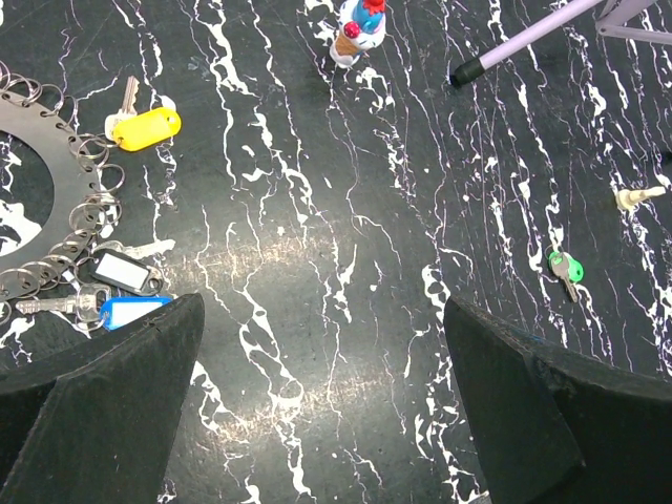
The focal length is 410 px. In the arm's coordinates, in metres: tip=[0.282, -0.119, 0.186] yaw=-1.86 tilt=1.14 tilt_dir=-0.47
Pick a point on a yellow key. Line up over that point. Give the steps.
Yellow key: pixel (158, 125)
Going straight down, the gripper lands at: (238, 328)
Gap right in the image ≈ -0.069 m
Gap up in the image ≈ 0.142 m
Image right, in the arm's axes = (cos(yaw), sin(yaw)) = (cos(-1.86), sin(-1.86)) = (-0.285, -0.958)
Image up, in the arm's axes = (-sin(yaw), cos(yaw)) = (0.958, -0.285)
Move = gap right × image right + gap up × image up = -0.069 × (-0.285, -0.958) + 0.142 × (0.958, -0.285) = (0.156, 0.026) m
New position = tip + move = (0.282, -0.119) + (0.156, 0.026) = (0.438, -0.093) m
Length of the move = √(0.156² + 0.026²) = 0.158 m
Lined up before moving (within 0.02 m)? 0.158 ≥ 0.02, so no
